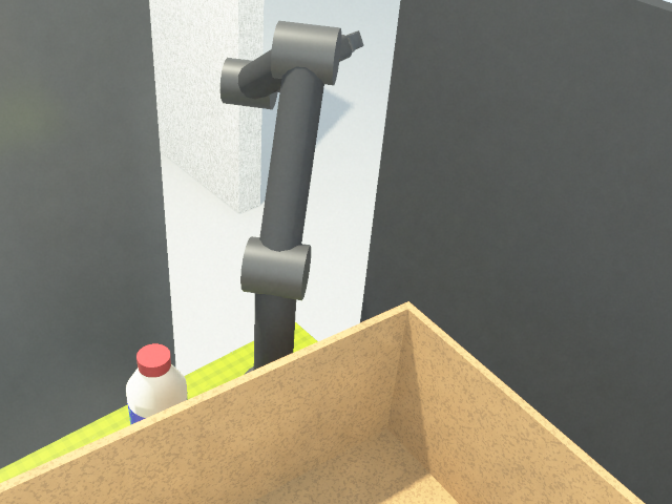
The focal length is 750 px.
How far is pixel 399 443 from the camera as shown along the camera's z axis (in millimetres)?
783

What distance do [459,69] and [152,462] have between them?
0.473 meters

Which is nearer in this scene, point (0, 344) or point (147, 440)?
point (147, 440)

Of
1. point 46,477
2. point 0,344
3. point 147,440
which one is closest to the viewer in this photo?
point 46,477

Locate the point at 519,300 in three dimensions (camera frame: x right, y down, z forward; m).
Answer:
(0.196, 0.052, 0.813)

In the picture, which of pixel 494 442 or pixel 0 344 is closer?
pixel 494 442

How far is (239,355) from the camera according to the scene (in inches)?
34.33

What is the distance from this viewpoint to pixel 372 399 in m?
0.748

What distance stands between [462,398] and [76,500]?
332mm

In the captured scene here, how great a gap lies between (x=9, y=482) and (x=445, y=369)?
1.204ft

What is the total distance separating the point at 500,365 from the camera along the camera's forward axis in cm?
87.1

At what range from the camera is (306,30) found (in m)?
0.673

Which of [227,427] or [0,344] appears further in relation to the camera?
[0,344]

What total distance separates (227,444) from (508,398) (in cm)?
23.9

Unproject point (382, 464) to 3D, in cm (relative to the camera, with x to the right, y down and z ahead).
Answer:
(4.7, 21.4, 76.0)

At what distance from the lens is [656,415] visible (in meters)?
0.729

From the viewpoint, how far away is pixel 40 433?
3.904 feet

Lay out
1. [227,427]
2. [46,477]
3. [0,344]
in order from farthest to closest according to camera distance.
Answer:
[0,344] > [227,427] > [46,477]

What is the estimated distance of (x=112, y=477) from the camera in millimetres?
573

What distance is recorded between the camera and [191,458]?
2.036ft

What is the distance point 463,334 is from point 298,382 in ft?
1.004

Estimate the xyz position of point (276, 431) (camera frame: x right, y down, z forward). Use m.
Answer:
(-0.053, 0.160, 0.675)

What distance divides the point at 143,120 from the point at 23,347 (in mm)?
374
